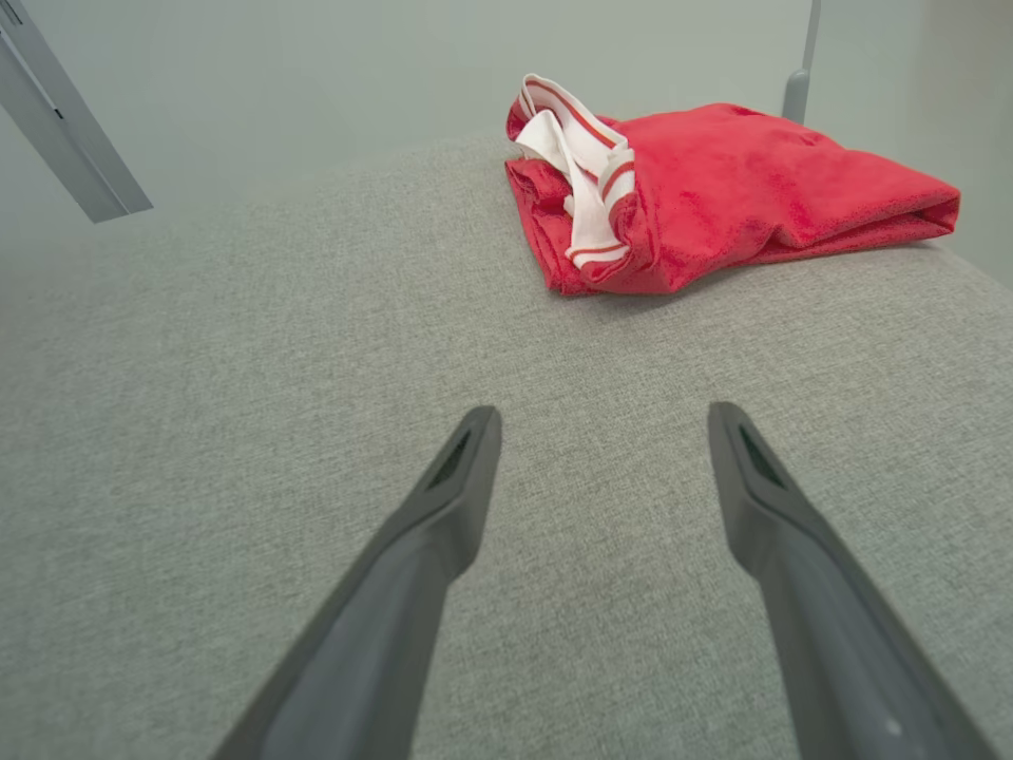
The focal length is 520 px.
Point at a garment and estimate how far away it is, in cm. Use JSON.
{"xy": [741, 209], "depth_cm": 22.9}
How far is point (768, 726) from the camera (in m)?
0.127
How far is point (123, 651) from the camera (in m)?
0.141
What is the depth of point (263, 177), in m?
0.666
